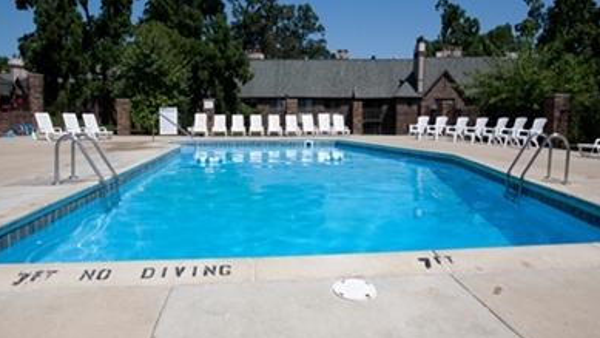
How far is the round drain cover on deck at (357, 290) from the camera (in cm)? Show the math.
Edges: (332, 289), (376, 289)
Physical size ≈ 27.9 cm
Apparent size = 376 − 332 = 44 px
Focal length ≈ 450 px
Depth = focal length × physical size / apparent size = 450 × 27.9 / 44 = 285.3 cm
